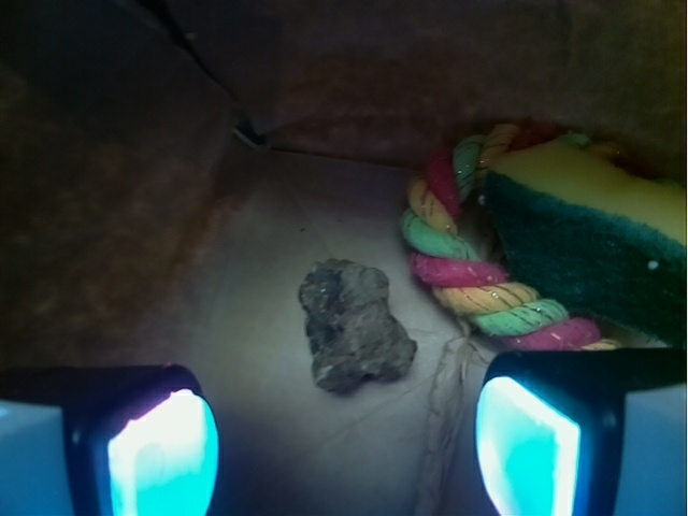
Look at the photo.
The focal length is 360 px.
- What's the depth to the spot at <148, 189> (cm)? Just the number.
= 10.4
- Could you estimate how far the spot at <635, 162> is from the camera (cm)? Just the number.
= 10.8
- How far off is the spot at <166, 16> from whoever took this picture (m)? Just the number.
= 0.087
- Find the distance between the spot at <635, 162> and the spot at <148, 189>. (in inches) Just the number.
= 6.2
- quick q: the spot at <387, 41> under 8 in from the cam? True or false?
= True.
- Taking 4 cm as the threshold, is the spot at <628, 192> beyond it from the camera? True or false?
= True.
